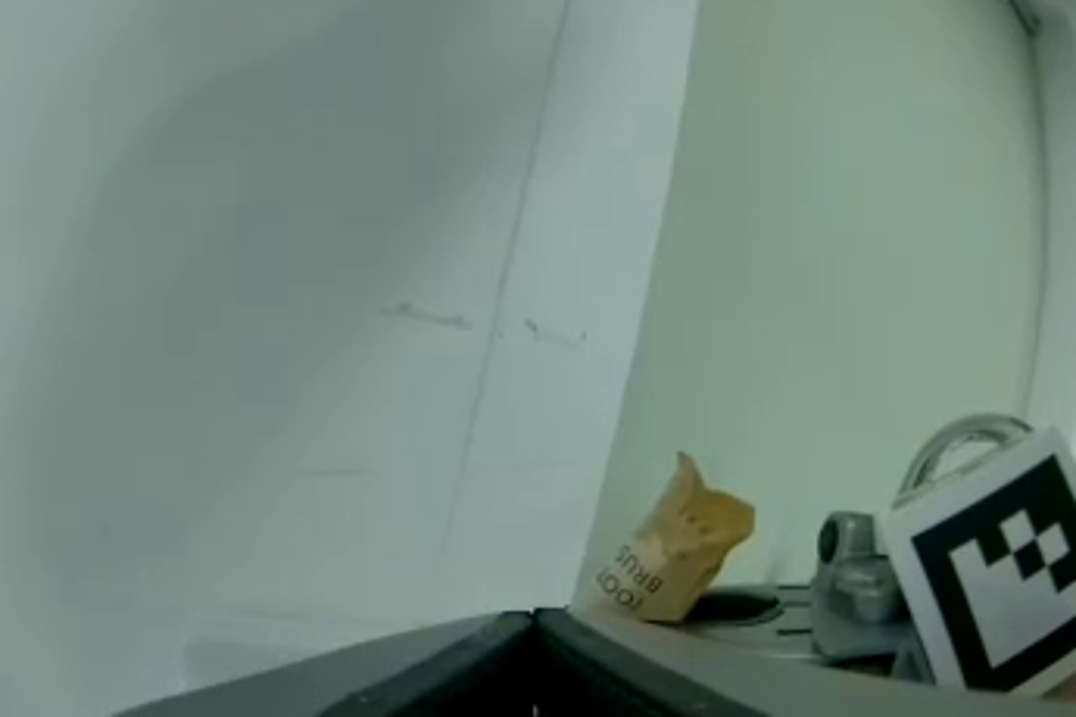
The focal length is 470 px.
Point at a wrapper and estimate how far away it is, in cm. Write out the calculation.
Pixel: (678, 534)
Opposite edges: (637, 529), (711, 582)
Apparent size = √((711 - 637)² + (582 - 529)²) = 91 px
Real size ≈ 3.1 cm
Distance = focal length × real size / apparent size = 470 × 3.1 / 91 = 16.0 cm
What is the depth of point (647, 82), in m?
0.272
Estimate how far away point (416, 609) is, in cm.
27.0
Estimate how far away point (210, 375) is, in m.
0.215
